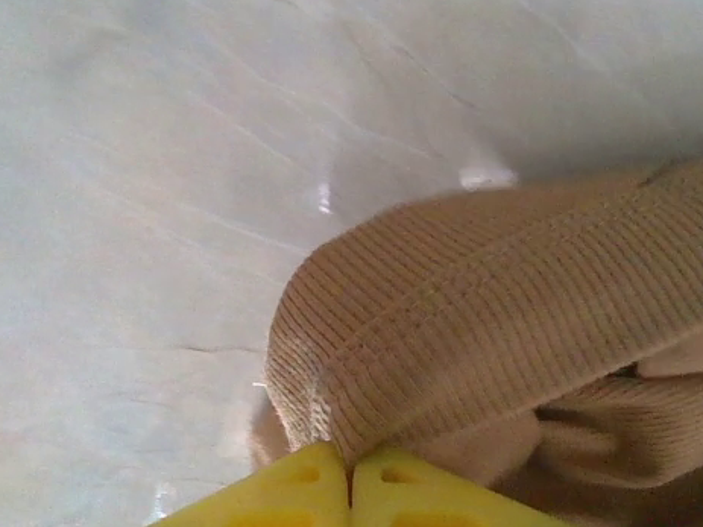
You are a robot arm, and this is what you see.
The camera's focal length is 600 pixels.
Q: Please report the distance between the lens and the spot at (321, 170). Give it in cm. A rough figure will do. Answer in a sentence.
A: The camera's distance to the spot at (321, 170) comes out to 13 centimeters.
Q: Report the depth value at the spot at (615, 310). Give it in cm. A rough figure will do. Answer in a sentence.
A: The depth at the spot at (615, 310) is 8 centimeters.
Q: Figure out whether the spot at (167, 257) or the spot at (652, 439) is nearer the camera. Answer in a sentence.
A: When the spot at (652, 439) and the spot at (167, 257) are compared by distance to the camera, the closer is the spot at (652, 439).
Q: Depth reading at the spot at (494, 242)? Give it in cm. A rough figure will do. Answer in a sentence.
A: The distance between the lens and the spot at (494, 242) is 9 centimeters.
